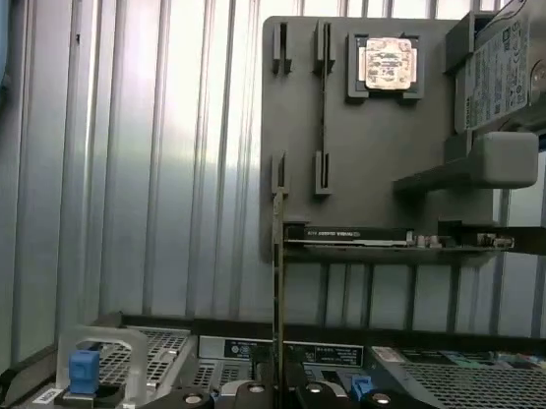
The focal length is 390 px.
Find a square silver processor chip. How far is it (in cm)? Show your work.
Position in the image: (387, 61)
Edge pixels: (359, 63), (415, 63)
Size in pixels = 415 - 359 = 56 px
Actual size: about 4.8 cm
Depth = focal length * actual size / size in pixels = 390 * 4.8 / 56 = 33.4 cm
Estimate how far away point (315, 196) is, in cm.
33.9
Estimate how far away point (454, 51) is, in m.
0.33
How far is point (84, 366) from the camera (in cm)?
18.9
